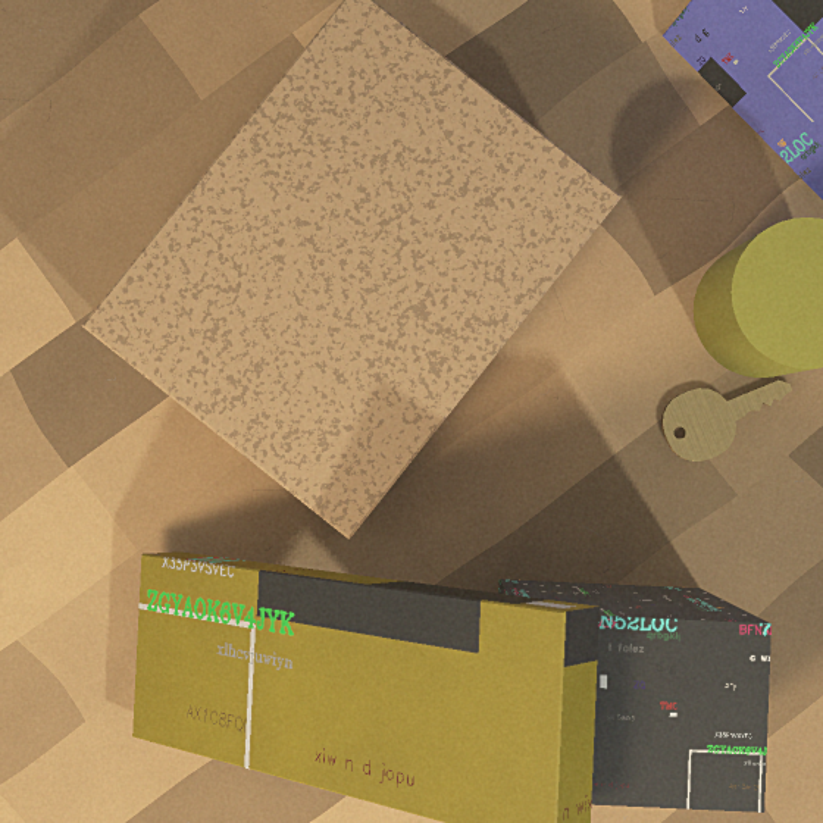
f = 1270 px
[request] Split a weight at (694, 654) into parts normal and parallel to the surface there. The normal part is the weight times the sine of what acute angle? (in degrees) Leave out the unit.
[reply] 90
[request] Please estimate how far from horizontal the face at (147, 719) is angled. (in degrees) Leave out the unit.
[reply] 38
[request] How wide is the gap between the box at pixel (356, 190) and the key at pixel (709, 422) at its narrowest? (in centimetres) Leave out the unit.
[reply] 5.5
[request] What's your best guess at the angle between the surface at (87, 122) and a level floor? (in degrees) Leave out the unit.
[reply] 0
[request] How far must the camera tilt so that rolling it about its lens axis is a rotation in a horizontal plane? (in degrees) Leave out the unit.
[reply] 1
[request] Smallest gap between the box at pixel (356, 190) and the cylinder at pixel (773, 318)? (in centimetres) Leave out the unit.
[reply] 3.9
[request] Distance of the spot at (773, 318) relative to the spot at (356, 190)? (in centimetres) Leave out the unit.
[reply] 12.7
